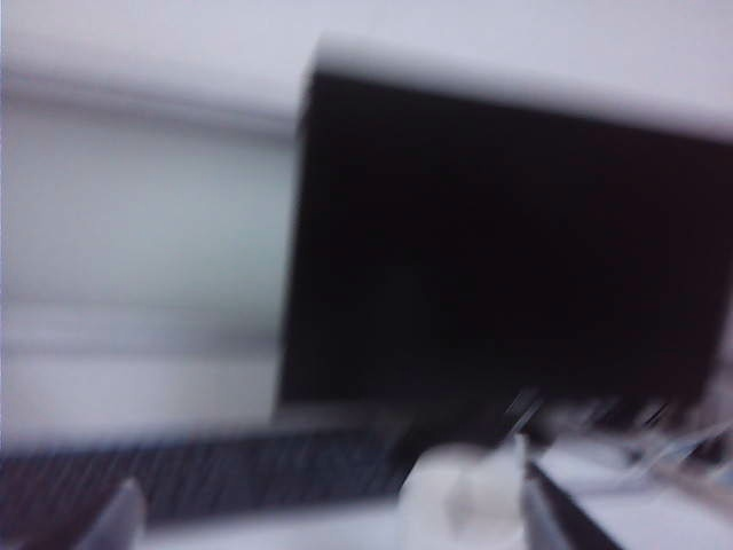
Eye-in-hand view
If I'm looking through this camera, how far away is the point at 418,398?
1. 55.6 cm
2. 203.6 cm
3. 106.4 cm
1
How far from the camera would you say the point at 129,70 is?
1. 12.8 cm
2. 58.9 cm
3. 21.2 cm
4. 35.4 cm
2
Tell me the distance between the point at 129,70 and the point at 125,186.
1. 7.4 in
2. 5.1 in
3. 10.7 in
2
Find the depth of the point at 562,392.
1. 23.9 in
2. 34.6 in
1
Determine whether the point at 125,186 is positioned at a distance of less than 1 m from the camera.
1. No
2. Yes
2
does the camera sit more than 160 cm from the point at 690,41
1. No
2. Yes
1
